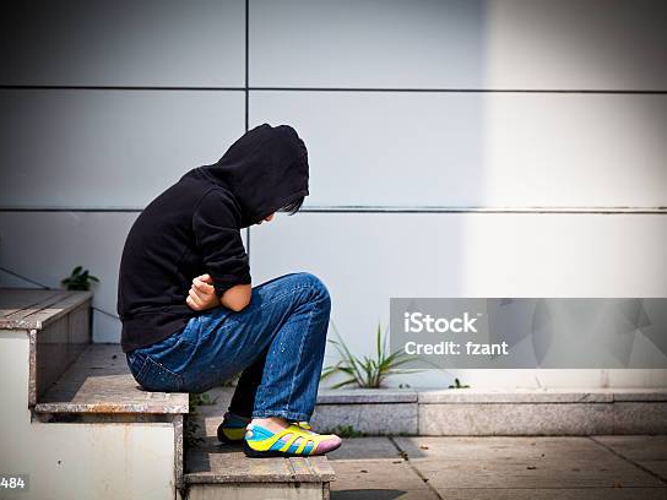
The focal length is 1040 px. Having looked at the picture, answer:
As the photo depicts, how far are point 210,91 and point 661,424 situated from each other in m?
3.24

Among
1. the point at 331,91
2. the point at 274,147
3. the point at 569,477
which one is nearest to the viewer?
the point at 274,147

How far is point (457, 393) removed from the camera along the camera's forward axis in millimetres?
5914

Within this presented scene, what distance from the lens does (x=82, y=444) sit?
3.88m

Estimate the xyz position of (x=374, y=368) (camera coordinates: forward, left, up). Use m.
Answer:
(6.08, -0.24, -0.69)

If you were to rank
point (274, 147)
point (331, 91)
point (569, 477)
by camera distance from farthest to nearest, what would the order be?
point (331, 91)
point (569, 477)
point (274, 147)

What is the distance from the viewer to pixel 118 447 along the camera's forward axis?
3.88 metres

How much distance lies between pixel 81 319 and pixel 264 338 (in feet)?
6.21

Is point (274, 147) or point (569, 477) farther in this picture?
point (569, 477)

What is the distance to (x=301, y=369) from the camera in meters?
3.99

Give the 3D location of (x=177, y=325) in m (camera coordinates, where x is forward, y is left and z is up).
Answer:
(3.87, 0.58, -0.28)

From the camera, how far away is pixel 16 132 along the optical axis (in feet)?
19.6

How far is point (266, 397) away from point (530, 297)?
2.66 m

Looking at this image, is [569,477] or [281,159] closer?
[281,159]

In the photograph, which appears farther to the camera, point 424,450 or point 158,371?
point 424,450

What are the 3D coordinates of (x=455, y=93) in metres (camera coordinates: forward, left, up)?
(6.20, -0.72, 0.93)

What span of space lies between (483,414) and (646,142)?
1924mm

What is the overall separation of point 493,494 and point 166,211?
1956mm

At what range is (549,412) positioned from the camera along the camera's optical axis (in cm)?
595

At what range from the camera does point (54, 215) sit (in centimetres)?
597

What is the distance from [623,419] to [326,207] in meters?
2.10

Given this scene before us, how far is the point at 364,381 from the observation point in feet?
19.9

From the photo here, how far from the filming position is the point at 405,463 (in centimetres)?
521
